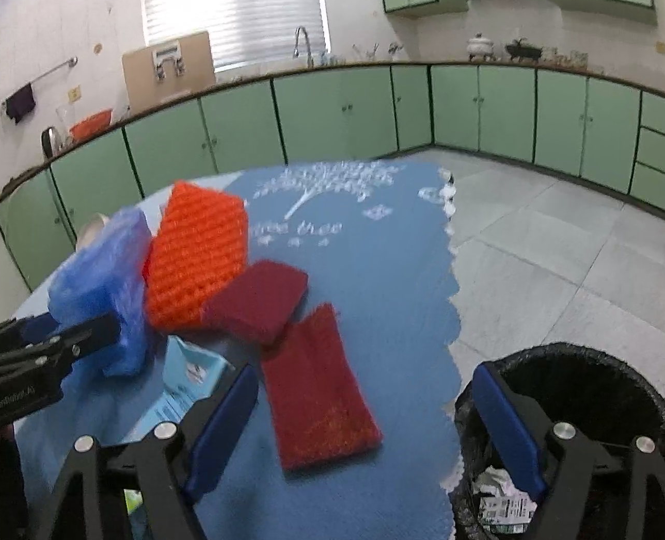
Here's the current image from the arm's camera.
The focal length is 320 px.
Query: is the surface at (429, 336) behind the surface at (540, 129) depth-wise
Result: No
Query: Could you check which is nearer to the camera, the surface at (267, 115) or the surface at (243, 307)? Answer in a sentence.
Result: The surface at (267, 115) and the surface at (243, 307) differ in depth, and the closer of them is the surface at (243, 307).
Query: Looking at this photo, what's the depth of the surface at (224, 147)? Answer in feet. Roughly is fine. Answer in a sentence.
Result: The surface at (224, 147) is at a depth of 5 ft.
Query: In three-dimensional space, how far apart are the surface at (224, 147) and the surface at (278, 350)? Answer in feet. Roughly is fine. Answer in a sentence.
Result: A string stretched from the surface at (224, 147) to the surface at (278, 350) would measure 6 ft.
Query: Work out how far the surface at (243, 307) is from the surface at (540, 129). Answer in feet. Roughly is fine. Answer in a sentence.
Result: The direct distance between the surface at (243, 307) and the surface at (540, 129) works out to 7 ft.
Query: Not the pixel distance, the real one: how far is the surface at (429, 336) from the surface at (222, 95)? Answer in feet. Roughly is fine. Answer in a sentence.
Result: The segment joining the surface at (429, 336) and the surface at (222, 95) has a length of 6 ft.
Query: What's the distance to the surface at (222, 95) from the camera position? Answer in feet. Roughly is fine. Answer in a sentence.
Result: Seen from the camera, the surface at (222, 95) lies at a depth of 5 ft.
